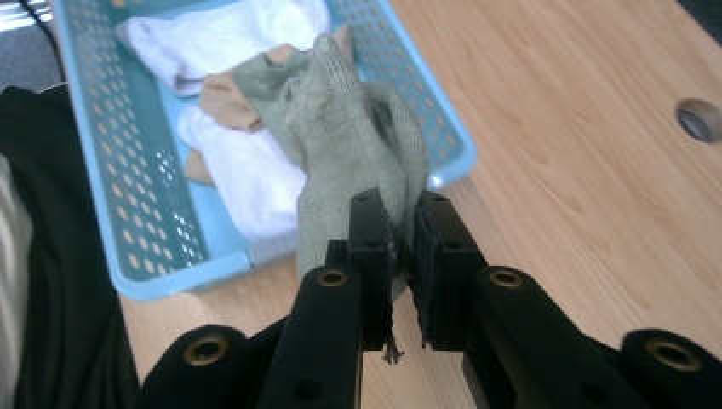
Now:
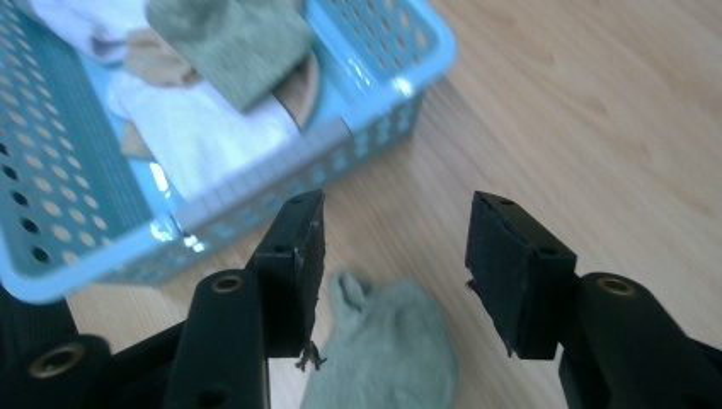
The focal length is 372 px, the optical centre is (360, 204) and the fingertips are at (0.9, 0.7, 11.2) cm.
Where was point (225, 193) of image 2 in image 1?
[290, 240]
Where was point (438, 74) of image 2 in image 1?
[463, 174]
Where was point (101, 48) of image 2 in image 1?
[181, 83]
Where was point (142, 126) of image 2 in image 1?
[209, 159]
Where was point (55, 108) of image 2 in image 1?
[136, 129]
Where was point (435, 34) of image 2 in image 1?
[462, 142]
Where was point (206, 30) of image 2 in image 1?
[279, 94]
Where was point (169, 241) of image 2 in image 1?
[242, 269]
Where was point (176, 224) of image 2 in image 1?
[249, 257]
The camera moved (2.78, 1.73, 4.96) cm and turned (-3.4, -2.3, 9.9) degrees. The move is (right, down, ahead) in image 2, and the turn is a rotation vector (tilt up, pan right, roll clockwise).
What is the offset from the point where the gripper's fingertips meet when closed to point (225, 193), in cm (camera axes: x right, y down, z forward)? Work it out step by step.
In image 1: (290, 240)
Lens distortion: small
Corrected for the turn = (290, 240) rotated by (3.4, 2.3, -9.9) degrees = (311, 228)
Parallax in x = 311 − 225 = 86 px
Pixels from centre = 311 − 360 = -49 px
Depth = (focal length × move right − pixels from centre × move ahead) / parallax = (372 × 2.78 − (-49) × 4.96) / 86 = (1034.16 − (-243.04)) / 86 = 1277.2 / 86 = 14.9 cm
Right of the camera = (x − centre x) × depth / focal length = (225 − 360) × 14.9 / 372 = -5.4 cm
Down from the camera = (y − centre y) × depth / focal length = (193 − 204) × 14.9 / 372 = -0.4 cm
Offset = (right, down, depth) − fingertips = (-5.4, -0.4, 14.9) − (0.9, 0.7, 11.2) = (-6.3, -1.1, 3.7) cm
Would closing now pinch that exact spot? no
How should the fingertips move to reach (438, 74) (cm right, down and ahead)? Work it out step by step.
In image 1: (463, 174)
Lens distortion: small
Corrected for the turn = (463, 174) rotated by (3.4, 2.3, -9.9) degrees = (471, 132)
Parallax in y = 132 − 74 = 58 px
Pixels from centre = 132 − 204 = -72 px
Depth = (focal length × move down − pixels from centre × move ahead) / parallax = (372 × 1.73 − (-72) × 4.96) / 58 = (643.56 − (-357.12)) / 58 = 1000.68 / 58 = 17.3 cm
Right of the camera = (x − centre x) × depth / focal length = (438 − 360) × 17.3 / 372 = 3.6 cm
Down from the camera = (y − centre y) × depth / focal length = (74 − 204) × 17.3 / 372 = -6.0 cm
Offset = (right, down, depth) − fingertips = (3.6, -6.0, 17.3) − (0.9, 0.7, 11.2) = (2.7, -6.7, 6.1) cm
Would closing now pinch that exact spot? no
